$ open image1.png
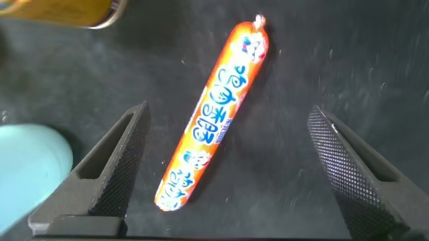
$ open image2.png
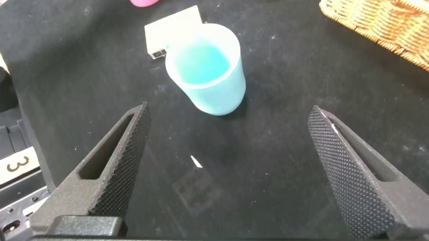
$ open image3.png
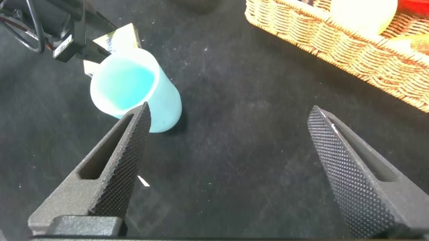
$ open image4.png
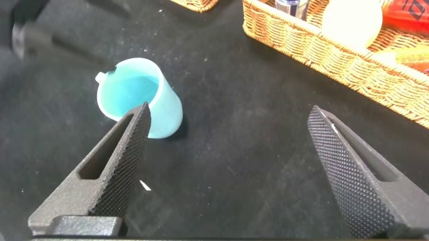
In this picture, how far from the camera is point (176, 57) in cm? 36.0
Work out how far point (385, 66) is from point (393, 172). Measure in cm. 19.0
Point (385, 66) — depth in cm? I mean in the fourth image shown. 22.2
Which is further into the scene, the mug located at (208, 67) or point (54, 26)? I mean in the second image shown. point (54, 26)
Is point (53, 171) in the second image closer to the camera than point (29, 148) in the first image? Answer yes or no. No.
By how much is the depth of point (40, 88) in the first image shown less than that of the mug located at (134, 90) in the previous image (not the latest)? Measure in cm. 8.2
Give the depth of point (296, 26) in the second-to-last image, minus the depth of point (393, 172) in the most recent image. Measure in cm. 18.5
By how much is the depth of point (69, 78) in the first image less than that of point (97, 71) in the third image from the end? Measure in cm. 20.1
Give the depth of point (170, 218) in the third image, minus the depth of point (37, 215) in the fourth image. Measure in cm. 19.6
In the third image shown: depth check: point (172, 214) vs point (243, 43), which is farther point (243, 43)
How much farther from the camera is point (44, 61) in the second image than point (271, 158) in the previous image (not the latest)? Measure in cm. 17.6
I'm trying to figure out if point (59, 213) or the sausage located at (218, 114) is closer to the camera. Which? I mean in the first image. point (59, 213)
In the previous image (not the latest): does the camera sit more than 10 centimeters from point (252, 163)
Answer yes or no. Yes.
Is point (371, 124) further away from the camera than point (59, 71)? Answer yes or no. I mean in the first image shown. No.
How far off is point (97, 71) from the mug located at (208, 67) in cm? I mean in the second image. 23.2
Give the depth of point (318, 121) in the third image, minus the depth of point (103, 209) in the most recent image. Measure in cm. 3.3
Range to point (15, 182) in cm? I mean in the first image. 15.6
